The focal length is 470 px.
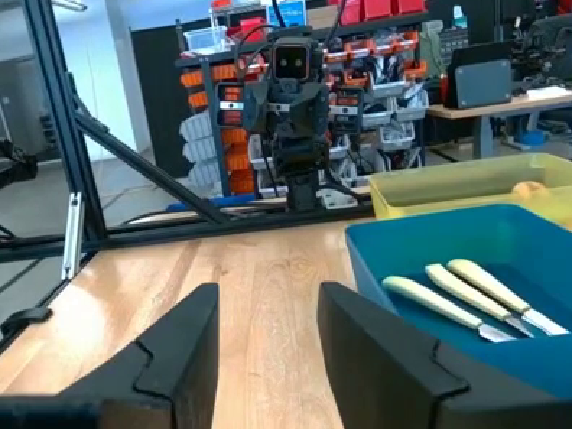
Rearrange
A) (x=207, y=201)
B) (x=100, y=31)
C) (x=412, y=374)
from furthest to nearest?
(x=100, y=31) > (x=207, y=201) > (x=412, y=374)

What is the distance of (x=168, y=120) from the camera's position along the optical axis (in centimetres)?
381.4

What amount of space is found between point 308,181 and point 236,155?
203.7 centimetres

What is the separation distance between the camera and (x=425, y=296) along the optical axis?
18.47 inches

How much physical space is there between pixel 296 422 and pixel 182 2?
15.584ft

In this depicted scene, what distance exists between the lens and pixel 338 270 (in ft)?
1.926

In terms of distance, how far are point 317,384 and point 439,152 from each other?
3426 mm

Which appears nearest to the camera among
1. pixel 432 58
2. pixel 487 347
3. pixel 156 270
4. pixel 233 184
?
pixel 487 347

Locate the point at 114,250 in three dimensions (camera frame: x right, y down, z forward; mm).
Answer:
(-288, 61, 756)

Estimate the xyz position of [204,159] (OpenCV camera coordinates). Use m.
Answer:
(-0.504, -0.334, 2.823)

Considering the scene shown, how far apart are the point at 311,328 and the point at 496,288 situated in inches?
7.02

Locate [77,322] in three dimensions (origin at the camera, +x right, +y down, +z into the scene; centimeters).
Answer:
(-24.7, 12.9, 52.4)

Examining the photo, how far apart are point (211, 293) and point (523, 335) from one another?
15.53 inches

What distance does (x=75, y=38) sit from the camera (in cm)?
434.6

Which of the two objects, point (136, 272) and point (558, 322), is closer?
point (558, 322)

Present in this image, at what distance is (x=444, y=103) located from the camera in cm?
232.4

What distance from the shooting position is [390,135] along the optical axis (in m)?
2.236

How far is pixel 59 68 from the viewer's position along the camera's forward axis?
67.9 centimetres

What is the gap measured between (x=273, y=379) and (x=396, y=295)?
175 mm

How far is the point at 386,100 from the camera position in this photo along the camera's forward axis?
7.225 ft

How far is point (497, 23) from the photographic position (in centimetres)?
398.4

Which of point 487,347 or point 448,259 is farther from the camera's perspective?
point 448,259

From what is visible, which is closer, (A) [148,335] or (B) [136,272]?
(A) [148,335]
